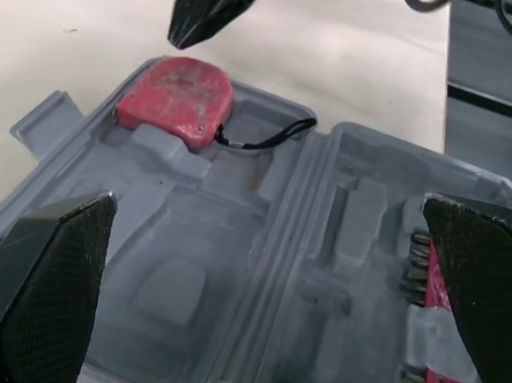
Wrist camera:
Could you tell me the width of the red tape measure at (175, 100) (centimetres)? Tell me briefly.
Edge to edge, the red tape measure at (175, 100) spans 6.1 centimetres.
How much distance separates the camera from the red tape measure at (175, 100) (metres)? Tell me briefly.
In camera coordinates, the red tape measure at (175, 100) has a depth of 0.275 metres.
